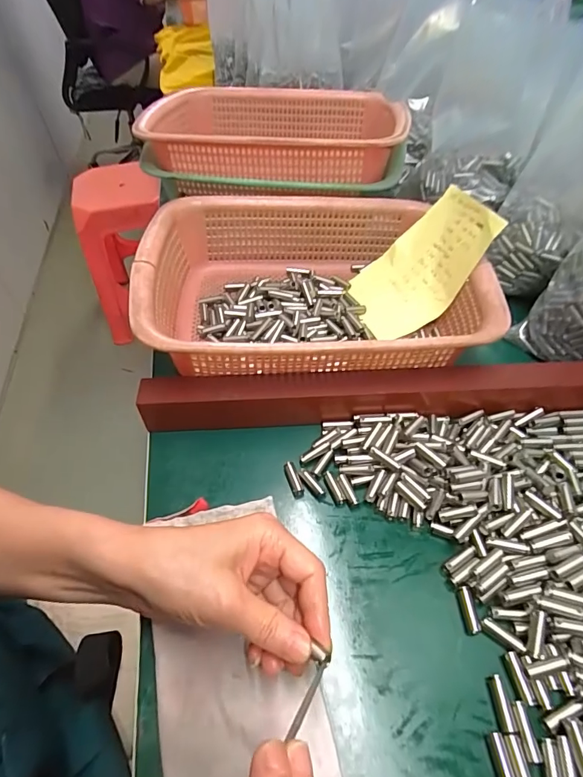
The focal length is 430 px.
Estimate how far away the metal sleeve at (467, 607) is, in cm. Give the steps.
Edges: (461, 586), (474, 635)
Actual size: about 3.1 cm
Size in pixels = sqrt((474 - 461)^2 + (635 - 586)^2) = 51 px
Distance from the camera = focal length * actual size / size in pixels = 430 * 3.1 / 51 = 26.1 cm
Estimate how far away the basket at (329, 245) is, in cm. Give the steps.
Edges: (129, 288), (502, 288)
Actual size: about 34.5 cm
Size in pixels = 502 - 129 = 373 px
Distance from the camera = focal length * actual size / size in pixels = 430 * 34.5 / 373 = 39.8 cm
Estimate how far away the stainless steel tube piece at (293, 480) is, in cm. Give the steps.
Edges: (286, 462), (300, 498)
Actual size: about 2.8 cm
Size in pixels = sqrt((300 - 286)^2 + (498 - 462)^2) = 39 px
Distance from the camera = focal length * actual size / size in pixels = 430 * 2.8 / 39 = 30.9 cm
